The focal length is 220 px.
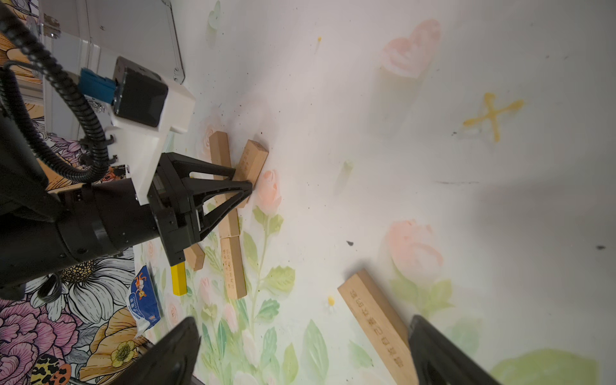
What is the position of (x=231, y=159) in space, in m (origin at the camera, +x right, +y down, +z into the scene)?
(-0.098, -0.053, 0.299)

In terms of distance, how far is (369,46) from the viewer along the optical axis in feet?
0.559

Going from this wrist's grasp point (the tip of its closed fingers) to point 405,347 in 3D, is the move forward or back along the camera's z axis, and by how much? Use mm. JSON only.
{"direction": "forward", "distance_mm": 53}

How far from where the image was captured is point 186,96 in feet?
0.537

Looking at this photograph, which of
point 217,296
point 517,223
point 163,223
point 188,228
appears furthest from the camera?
point 217,296

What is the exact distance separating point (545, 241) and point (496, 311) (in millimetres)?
46

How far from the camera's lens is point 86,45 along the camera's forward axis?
29.3 cm

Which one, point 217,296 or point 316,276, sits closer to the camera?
point 316,276

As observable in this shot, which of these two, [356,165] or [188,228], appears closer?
[356,165]

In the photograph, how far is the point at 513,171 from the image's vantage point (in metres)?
0.121

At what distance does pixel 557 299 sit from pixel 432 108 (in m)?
0.120

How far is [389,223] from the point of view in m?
0.166

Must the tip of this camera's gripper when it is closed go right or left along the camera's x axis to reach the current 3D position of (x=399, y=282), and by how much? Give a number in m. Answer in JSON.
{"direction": "right", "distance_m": 0.073}

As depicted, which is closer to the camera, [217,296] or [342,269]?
[342,269]

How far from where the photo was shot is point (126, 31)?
1.094 ft

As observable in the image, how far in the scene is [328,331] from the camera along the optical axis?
0.682 ft

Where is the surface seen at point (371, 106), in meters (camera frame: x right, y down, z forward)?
(0.055, -0.070, 0.171)

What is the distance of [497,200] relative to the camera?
12.6 cm

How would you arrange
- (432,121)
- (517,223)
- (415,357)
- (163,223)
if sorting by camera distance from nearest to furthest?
1. (415,357)
2. (517,223)
3. (432,121)
4. (163,223)

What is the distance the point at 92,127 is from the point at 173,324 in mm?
467

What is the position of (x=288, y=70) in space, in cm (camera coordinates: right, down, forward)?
(-1.4, -12.7, 22.5)

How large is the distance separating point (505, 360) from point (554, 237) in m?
0.072

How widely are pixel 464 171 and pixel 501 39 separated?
0.231 feet

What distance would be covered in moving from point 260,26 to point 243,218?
21.7 cm

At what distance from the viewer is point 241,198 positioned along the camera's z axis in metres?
0.255

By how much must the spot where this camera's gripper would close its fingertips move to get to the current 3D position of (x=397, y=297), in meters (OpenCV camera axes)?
(0.072, 0.018, 0.070)

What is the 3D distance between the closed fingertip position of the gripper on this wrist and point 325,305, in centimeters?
12.3
